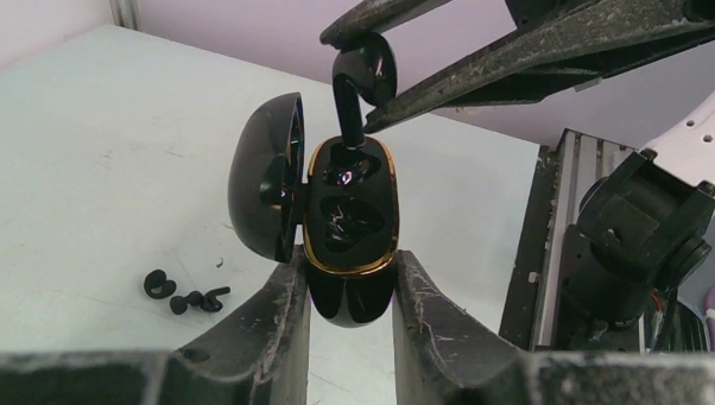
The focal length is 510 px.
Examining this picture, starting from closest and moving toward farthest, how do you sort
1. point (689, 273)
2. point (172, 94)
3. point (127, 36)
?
point (689, 273), point (172, 94), point (127, 36)

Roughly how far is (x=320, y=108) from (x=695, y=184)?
1.484 feet

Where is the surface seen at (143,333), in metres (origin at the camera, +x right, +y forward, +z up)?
(-0.168, 0.403, -0.103)

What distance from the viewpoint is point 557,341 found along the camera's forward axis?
424 millimetres

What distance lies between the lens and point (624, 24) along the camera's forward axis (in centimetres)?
11.3

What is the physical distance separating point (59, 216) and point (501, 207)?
0.45 meters

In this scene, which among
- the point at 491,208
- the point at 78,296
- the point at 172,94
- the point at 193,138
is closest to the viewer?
the point at 78,296

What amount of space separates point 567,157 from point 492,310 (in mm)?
292

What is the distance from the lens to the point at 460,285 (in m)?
0.47

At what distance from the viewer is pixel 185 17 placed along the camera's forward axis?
822 millimetres

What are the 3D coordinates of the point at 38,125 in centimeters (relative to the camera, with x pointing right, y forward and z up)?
(-37.3, 59.8, 9.0)

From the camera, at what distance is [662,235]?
13.83 inches

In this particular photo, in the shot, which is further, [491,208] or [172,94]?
[172,94]

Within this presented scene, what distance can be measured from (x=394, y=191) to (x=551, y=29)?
52 millimetres

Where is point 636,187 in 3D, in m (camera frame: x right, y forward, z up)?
(0.205, 0.371, 0.011)

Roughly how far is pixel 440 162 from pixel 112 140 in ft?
1.26

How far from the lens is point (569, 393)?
3.3 cm

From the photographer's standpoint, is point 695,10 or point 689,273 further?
point 689,273

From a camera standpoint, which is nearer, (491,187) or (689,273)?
(689,273)

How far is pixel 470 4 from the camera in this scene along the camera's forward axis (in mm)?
650

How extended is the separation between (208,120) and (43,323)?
1.033 ft

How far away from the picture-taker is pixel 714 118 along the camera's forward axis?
37.0cm

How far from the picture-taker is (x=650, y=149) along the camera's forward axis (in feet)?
1.24
